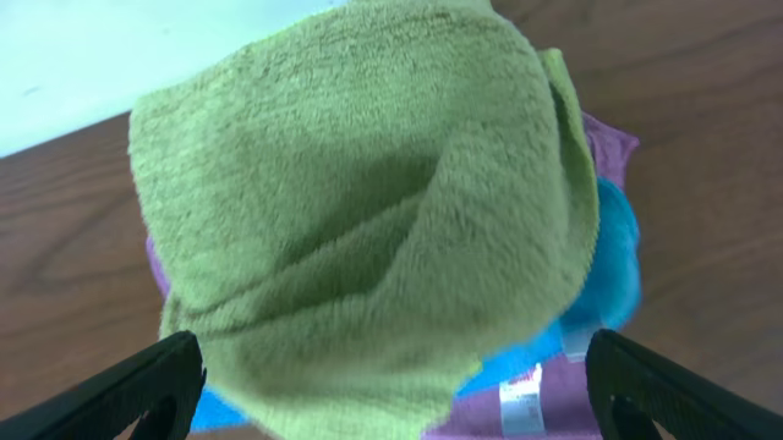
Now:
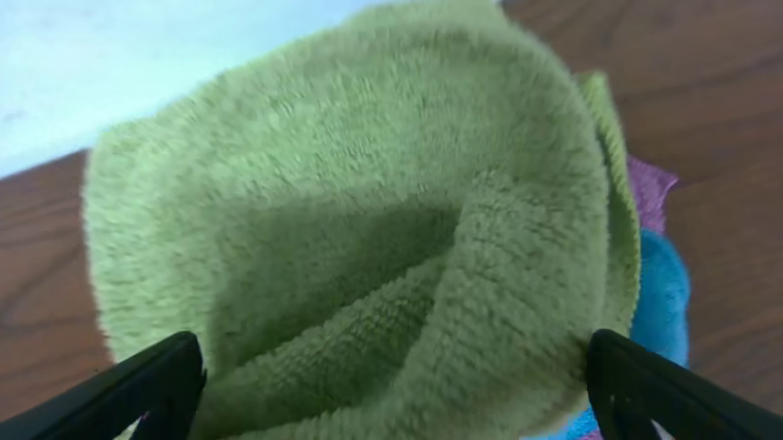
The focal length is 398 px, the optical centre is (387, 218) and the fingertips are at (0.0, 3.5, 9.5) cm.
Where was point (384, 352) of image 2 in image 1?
[382, 257]
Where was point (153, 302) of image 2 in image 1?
[198, 232]
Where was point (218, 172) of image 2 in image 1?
[251, 125]
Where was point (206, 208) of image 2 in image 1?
[242, 154]
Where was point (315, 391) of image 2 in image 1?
[329, 290]
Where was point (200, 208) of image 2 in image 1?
[237, 154]
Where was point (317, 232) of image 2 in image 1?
[330, 173]
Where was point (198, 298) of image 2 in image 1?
[236, 227]
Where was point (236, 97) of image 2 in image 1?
[262, 64]
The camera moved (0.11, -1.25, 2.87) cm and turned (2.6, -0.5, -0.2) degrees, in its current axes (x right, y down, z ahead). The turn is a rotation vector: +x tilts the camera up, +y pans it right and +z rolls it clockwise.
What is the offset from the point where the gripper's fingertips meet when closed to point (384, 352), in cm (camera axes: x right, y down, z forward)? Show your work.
Match in image 1: (382, 257)
Lens distortion: small
With the camera's turn undone = (382, 257) rotated by (-2.6, 0.5, 0.2) degrees = (385, 275)
Parallax in y = 275 - 352 = -77 px
Pixels from centre = 275 - 218 = 57 px
Depth = (focal length · move down - pixels from centre · move ahead) / parallax = (398 · (-1.25) - 57 · 2.87) / (-77) = (-497.5 - 163.59) / (-77) = -661.09 / (-77) = 8.6 cm
Right of the camera = (x - centre x) · depth / focal length = (384 - 387) · 8.6 / 398 = -0.1 cm
Down from the camera = (y - centre y) · depth / focal length = (352 - 218) · 8.6 / 398 = 2.9 cm
From the fingertips = (right, down, depth) - fingertips = (-0.1, 2.9, 8.6) - (0.0, 3.5, 9.5) = (-0.1, -0.6, -0.9) cm
Would closing now pinch that exact spot? yes
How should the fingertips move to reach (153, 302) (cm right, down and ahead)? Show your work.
Match in image 1: (198, 232)
Lens distortion: small
With the camera's turn undone = (198, 232) rotated by (-2.6, 0.5, 0.2) degrees = (202, 249)
Parallax in y = 249 - 302 = -53 px
Pixels from centre = 249 - 218 = 31 px
Depth = (focal length · move down - pixels from centre · move ahead) / parallax = (398 · (-1.25) - 31 · 2.87) / (-53) = (-497.5 - 88.97) / (-53) = -586.47 / (-53) = 11.1 cm
Right of the camera = (x - centre x) · depth / focal length = (153 - 387) · 11.1 / 398 = -6.5 cm
Down from the camera = (y - centre y) · depth / focal length = (302 - 218) · 11.1 / 398 = 2.3 cm
From the fingertips = (right, down, depth) - fingertips = (-6.5, 2.3, 11.1) - (0.0, 3.5, 9.5) = (-6.5, -1.2, 1.6) cm
Would closing now pinch that exact spot? no
